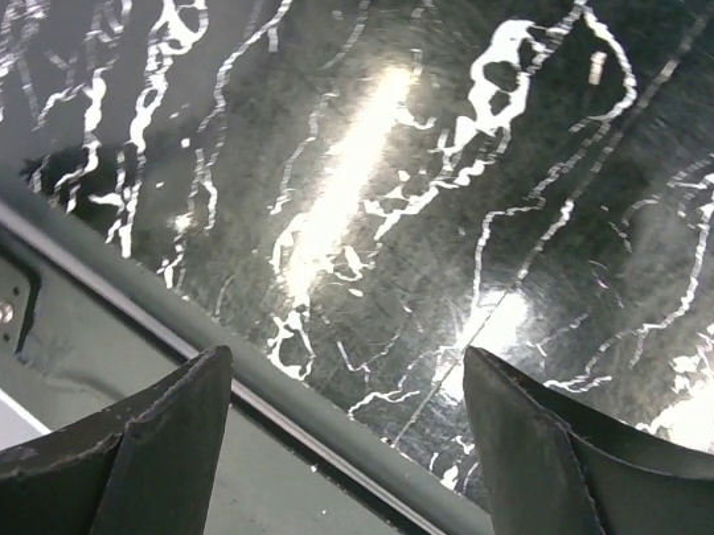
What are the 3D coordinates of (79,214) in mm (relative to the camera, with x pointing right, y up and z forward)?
(-170, 32, 315)

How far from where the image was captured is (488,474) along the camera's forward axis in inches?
4.83

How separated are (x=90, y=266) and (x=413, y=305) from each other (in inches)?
8.54

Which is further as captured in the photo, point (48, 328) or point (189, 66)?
point (48, 328)

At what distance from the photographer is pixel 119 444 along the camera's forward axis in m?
0.079

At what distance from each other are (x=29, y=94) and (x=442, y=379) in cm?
29.0

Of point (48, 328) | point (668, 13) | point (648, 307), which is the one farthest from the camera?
point (48, 328)

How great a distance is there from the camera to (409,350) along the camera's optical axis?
10.12 inches

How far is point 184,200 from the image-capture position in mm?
285

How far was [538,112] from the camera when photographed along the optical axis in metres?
0.214

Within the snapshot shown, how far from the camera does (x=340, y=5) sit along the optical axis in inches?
9.16

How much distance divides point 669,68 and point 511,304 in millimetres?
109

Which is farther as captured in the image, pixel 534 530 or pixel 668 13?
pixel 668 13

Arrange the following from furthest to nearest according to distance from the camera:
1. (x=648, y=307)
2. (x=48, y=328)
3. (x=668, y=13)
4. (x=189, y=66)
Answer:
(x=48, y=328), (x=189, y=66), (x=648, y=307), (x=668, y=13)

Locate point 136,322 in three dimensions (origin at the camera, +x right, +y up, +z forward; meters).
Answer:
(-0.140, -0.035, 0.325)

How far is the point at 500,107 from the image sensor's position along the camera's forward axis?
0.716 feet

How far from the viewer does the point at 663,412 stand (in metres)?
0.220

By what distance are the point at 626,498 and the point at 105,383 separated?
344 millimetres

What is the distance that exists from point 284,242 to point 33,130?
0.589 ft

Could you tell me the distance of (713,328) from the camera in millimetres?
207

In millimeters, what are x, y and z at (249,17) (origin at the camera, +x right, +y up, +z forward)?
(-51, 118, 249)

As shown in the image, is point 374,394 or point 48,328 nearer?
point 374,394

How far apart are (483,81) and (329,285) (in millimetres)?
119
